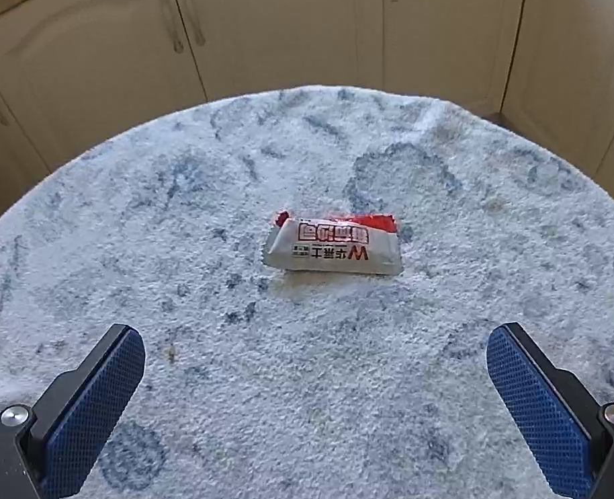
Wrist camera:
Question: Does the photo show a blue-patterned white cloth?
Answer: yep

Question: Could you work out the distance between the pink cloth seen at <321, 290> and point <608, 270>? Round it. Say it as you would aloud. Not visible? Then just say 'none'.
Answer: none

